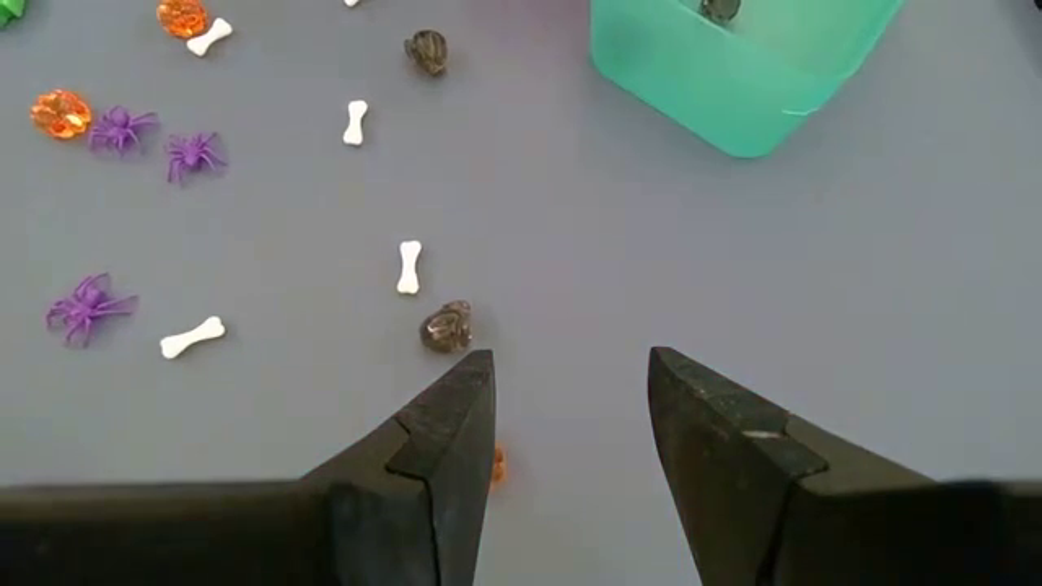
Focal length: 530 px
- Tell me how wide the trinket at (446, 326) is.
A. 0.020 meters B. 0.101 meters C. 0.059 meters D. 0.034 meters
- A. 0.020 meters
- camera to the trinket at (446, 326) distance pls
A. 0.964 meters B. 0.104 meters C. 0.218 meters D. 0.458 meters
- C. 0.218 meters
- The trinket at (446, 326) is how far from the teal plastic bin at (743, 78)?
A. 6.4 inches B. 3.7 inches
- A. 6.4 inches
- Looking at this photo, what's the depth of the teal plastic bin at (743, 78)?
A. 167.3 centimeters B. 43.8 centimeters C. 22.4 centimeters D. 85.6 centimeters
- C. 22.4 centimeters
